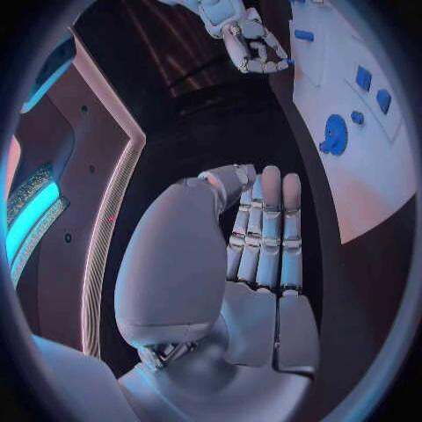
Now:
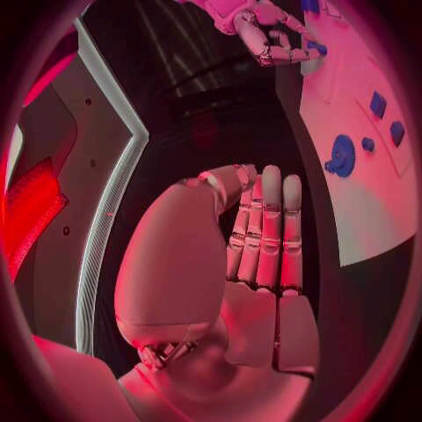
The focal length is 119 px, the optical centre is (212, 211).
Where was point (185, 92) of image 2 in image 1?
[180, 92]
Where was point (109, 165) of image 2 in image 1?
[108, 170]
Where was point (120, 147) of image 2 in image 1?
[117, 151]
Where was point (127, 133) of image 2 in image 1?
[125, 136]
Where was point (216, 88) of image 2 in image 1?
[210, 85]
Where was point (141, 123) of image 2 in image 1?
[138, 126]
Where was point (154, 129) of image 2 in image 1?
[151, 131]
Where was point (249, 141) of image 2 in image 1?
[245, 135]
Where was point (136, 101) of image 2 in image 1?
[132, 104]
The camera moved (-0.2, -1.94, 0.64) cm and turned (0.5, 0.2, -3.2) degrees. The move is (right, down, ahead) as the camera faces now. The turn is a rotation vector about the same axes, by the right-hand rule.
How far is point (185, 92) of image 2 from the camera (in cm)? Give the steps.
Match in image 1: (180, 92)
Lens distortion: too large to triangulate
Estimated depth: about 115.3 cm
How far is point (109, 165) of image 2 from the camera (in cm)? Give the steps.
Match in image 1: (108, 170)
Lens distortion: too large to triangulate
Estimated depth: about 111.7 cm
